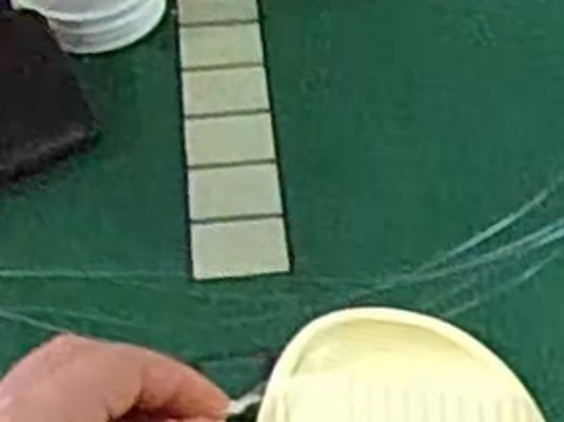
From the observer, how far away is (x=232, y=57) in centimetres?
58.8

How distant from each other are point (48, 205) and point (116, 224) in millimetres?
30

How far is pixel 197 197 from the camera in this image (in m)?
0.53

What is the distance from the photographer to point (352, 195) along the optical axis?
1.741 ft

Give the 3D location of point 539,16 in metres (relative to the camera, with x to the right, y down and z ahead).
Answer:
(0.126, -0.095, 0.600)

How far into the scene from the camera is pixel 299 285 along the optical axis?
1.635ft

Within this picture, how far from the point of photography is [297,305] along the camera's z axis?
49.0cm

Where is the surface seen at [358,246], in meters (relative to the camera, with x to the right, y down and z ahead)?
(0.032, 0.015, 0.514)

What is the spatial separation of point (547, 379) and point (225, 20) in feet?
0.81

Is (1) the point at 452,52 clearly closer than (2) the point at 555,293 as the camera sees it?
No

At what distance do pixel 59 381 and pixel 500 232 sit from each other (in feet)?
0.74

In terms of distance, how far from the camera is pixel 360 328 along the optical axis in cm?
45.3

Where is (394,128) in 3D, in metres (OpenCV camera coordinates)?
(0.051, -0.037, 0.555)

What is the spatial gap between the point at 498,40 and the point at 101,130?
195 mm

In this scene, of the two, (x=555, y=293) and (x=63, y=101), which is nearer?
(x=555, y=293)

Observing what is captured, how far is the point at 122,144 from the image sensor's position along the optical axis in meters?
0.55

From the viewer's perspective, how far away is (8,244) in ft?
1.67

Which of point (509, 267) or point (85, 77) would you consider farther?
point (85, 77)

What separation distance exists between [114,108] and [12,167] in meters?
0.06

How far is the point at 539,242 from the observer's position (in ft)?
1.68

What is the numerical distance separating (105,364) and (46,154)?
0.19 meters
